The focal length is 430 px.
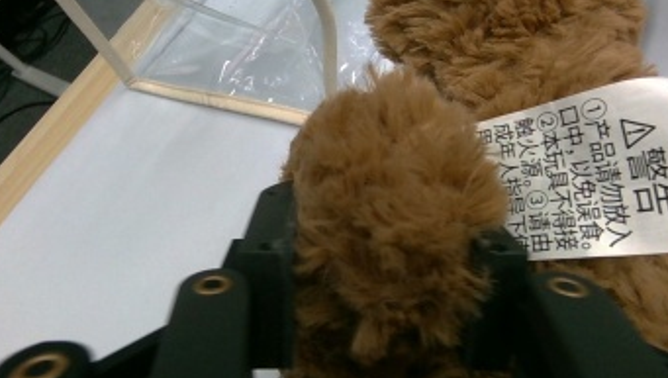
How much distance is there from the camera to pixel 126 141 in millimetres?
331

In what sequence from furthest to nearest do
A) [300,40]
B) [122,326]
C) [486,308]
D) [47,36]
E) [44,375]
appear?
[47,36] → [300,40] → [122,326] → [486,308] → [44,375]

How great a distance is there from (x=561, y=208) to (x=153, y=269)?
0.243 metres

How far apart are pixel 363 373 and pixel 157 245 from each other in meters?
0.227

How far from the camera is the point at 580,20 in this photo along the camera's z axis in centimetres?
14.0

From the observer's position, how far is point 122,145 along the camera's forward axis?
330mm

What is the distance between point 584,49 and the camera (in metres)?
0.134

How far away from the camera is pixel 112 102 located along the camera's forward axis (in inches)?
14.11

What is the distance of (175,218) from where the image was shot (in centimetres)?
28.2

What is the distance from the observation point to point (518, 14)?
5.58 inches

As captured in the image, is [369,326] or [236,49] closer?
[369,326]

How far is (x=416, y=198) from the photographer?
0.264 ft

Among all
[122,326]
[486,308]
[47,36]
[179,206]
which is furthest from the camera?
[47,36]

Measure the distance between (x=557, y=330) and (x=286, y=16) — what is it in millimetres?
330

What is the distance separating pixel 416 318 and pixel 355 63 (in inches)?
9.72

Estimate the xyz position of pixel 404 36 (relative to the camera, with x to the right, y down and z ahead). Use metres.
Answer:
(0.027, -0.058, 0.161)

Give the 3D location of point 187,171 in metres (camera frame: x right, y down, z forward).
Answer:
(-0.104, -0.012, 0.298)

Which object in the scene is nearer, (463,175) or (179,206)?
(463,175)

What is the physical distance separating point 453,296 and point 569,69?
9.2 cm

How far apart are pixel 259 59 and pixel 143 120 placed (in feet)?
0.345

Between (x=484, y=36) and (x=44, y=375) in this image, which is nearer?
(x=44, y=375)

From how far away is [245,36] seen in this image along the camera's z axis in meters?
0.346

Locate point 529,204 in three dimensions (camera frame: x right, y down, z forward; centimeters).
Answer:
(3.8, 0.3, 8.3)
